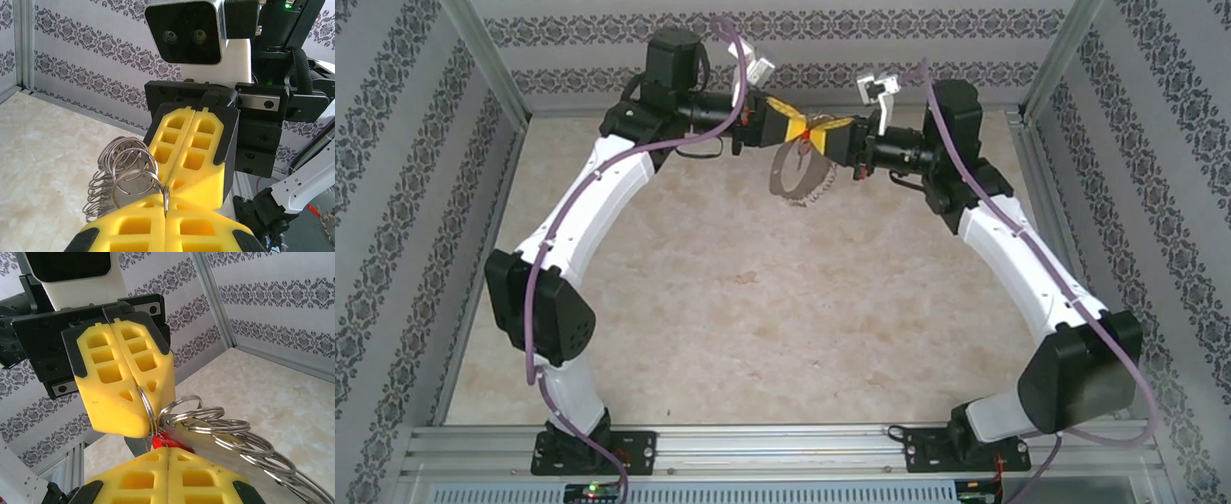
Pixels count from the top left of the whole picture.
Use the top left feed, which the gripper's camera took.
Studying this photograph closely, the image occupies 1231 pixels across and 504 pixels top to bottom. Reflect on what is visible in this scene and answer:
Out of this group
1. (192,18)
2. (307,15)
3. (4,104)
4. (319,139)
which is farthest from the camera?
(319,139)

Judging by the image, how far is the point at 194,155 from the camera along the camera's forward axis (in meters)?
0.12

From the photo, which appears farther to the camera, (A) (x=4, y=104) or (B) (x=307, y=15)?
(A) (x=4, y=104)

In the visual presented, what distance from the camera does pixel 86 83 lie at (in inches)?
28.03

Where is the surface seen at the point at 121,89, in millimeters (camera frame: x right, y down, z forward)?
(-154, -122, 714)

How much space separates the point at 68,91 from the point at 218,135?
0.73 meters

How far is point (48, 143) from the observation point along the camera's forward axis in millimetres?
544

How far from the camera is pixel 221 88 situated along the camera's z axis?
0.484 feet

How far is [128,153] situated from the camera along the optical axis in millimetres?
119

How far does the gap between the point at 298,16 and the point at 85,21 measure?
1.893 feet

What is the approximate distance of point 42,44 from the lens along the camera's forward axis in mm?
645

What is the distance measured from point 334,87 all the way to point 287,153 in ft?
2.18

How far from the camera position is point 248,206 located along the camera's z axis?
24.34 inches

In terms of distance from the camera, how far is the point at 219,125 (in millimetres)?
125

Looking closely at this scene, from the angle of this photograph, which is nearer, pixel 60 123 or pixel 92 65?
pixel 60 123

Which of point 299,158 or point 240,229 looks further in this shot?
point 299,158

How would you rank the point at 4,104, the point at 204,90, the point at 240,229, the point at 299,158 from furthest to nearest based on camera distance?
1. the point at 299,158
2. the point at 4,104
3. the point at 204,90
4. the point at 240,229

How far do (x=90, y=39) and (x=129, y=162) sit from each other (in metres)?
0.61

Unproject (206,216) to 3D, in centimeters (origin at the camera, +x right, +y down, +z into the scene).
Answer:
(1.3, 3.1, 7.2)

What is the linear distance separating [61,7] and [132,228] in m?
0.68

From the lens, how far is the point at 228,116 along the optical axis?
128 mm

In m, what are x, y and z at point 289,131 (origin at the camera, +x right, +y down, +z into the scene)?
(0.431, 0.020, 0.761)

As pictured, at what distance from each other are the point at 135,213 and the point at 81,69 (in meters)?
0.70
